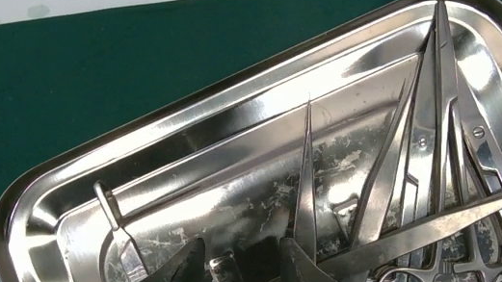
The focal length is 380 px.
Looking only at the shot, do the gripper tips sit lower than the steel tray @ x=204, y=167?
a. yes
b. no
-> a
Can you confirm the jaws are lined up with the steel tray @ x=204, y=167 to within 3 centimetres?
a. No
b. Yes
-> b
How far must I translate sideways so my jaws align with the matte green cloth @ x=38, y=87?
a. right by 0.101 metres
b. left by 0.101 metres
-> b
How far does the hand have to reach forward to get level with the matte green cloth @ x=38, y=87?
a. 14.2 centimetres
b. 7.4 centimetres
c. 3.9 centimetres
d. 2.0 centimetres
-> b
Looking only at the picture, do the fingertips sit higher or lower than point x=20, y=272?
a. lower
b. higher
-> b
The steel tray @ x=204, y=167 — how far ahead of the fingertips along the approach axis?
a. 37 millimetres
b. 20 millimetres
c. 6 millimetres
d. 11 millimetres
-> a
